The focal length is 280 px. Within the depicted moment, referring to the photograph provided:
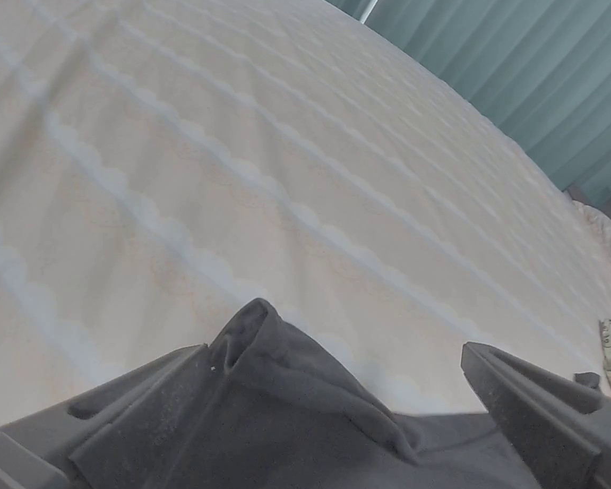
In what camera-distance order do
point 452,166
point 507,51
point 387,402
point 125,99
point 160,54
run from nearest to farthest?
point 387,402 → point 125,99 → point 160,54 → point 452,166 → point 507,51

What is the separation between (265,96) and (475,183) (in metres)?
0.349

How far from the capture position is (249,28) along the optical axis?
0.356 m

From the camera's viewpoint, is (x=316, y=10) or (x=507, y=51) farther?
(x=507, y=51)

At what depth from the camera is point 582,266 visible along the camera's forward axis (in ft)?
1.546

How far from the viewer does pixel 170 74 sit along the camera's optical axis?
223 millimetres

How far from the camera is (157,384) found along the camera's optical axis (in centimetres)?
6.9

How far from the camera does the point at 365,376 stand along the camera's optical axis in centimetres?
15.6

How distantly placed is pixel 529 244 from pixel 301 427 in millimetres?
459

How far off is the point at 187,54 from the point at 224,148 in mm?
157

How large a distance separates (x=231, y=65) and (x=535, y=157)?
1533 mm

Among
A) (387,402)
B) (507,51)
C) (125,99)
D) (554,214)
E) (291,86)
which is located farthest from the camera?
(507,51)

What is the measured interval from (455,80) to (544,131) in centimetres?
52.5

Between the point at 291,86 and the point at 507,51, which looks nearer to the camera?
the point at 291,86

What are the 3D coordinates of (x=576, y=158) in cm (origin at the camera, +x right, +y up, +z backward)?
(140.1, 41.6, -97.9)

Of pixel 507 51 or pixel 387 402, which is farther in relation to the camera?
pixel 507 51

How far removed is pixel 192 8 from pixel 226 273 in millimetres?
435

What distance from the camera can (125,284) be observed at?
0.422 ft

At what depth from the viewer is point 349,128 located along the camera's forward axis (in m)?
0.302

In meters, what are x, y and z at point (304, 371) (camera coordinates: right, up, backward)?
(-0.001, -0.057, -0.119)

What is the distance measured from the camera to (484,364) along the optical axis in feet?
0.238

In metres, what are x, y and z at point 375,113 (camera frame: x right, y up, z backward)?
(0.099, 0.188, -0.361)

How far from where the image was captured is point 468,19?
82.8 centimetres
